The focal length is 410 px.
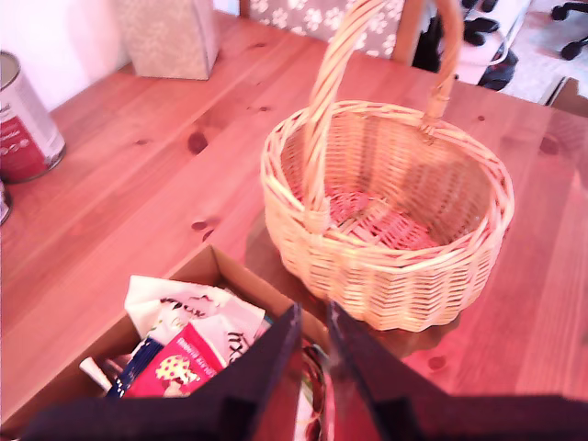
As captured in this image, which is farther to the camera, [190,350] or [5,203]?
[5,203]

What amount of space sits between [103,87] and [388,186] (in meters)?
0.455

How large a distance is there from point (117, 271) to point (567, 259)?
18.19 inches

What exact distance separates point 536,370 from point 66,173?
548 mm

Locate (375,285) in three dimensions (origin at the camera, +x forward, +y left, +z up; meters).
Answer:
(0.307, -0.055, -0.044)

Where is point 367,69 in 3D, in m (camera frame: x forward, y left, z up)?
(0.644, -0.104, 0.241)

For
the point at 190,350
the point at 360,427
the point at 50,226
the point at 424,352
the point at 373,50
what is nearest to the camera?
the point at 360,427

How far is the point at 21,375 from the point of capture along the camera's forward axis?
36.2 centimetres

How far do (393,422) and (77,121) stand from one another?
2.058 feet

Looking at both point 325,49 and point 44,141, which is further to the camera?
point 325,49

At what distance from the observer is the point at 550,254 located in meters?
0.433

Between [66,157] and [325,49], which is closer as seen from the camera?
[66,157]

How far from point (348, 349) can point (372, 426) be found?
0.022 metres

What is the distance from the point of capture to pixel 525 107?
0.582 m

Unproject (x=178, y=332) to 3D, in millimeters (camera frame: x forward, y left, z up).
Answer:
(313, 91, -80)

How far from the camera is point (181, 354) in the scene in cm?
28.5

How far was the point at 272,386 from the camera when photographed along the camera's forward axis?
8.4 cm

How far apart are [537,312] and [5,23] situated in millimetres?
666

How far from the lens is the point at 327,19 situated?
26.47 inches

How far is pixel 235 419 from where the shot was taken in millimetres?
61

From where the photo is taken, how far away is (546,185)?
0.493m

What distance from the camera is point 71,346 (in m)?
0.379

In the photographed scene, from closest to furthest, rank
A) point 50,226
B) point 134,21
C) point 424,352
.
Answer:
point 424,352
point 50,226
point 134,21
